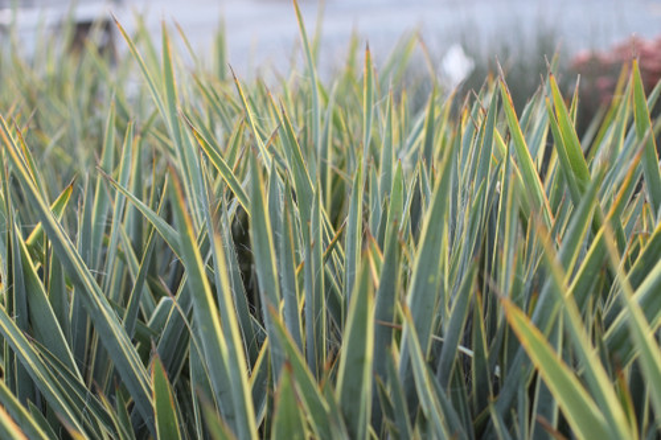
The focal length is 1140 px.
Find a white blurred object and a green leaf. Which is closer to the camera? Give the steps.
White blurred object: pixel (455, 66), depth ~ 274.5 cm
Green leaf: pixel (558, 378), depth ~ 125.8 cm
Depths: 125.8 < 274.5
Closer: green leaf
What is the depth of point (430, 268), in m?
1.404
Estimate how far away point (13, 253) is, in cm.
158.1
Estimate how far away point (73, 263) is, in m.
1.508
